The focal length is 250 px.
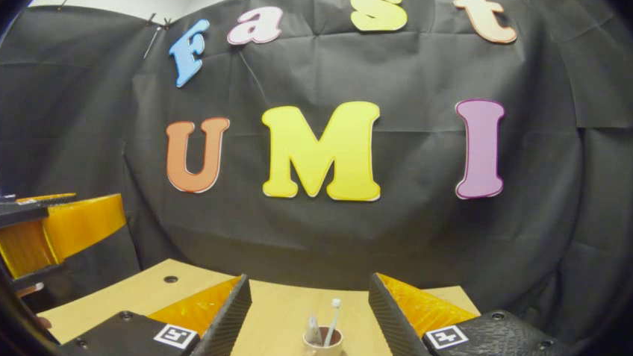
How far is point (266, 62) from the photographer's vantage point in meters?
0.742

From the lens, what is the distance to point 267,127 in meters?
0.750

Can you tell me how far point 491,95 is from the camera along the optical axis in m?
0.542

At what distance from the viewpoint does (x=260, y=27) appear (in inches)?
29.29

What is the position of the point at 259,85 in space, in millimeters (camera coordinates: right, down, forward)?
(-196, -361, 752)

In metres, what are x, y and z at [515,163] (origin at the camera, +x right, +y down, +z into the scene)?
(0.598, -0.048, 0.532)

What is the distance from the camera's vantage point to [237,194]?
784mm

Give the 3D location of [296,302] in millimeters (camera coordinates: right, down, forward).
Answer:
(-58, 420, 620)

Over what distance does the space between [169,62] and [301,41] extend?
0.680 m

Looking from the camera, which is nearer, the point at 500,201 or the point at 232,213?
the point at 500,201

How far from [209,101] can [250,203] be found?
46.8 centimetres

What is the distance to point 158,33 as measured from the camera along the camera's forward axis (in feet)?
2.874

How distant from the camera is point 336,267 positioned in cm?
70.6

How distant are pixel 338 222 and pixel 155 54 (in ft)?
4.158

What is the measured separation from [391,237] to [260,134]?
55.0cm

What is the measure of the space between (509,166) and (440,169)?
0.784 feet

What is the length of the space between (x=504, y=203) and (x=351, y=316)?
0.584m

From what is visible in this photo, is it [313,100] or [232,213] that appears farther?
[232,213]

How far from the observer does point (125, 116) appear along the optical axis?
86.7cm

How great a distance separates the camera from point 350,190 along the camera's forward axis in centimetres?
68.3
